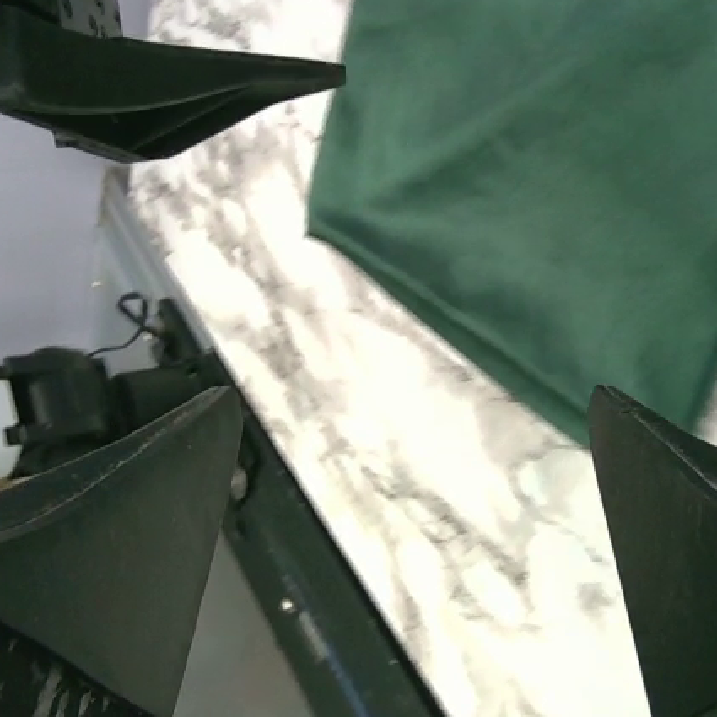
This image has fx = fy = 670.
the cloth at [586, 117] offset left or right (m) = right 0.063
the marble at [461, 506] fingertip range (m) = 0.198
the cloth at [586, 117] depth (m) = 0.251
